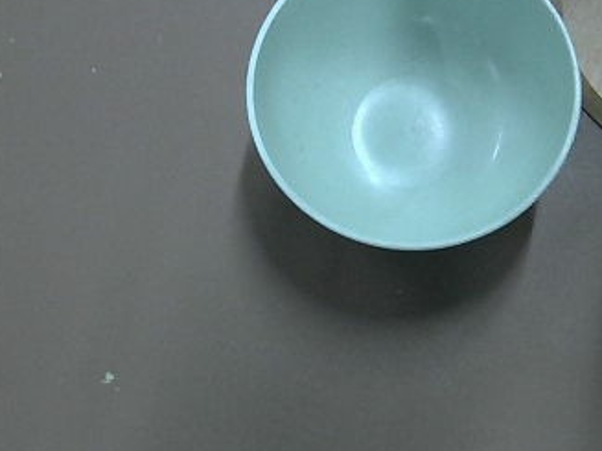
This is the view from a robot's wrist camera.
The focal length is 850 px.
Check: the spot at pixel (529, 302) nearer than 9 inches to camera?

No

Estimate, in the real 3D scene, the distance from the spot at pixel (529, 302) to the spot at pixel (505, 267). (Unit: inches)

0.7 inches

Along the viewing direction, how far away is the spot at pixel (464, 113)? (Unit: inches)

15.0 inches

If I'm looking through this camera, how far away is the spot at pixel (505, 267)? (Unit: inches)

14.7 inches

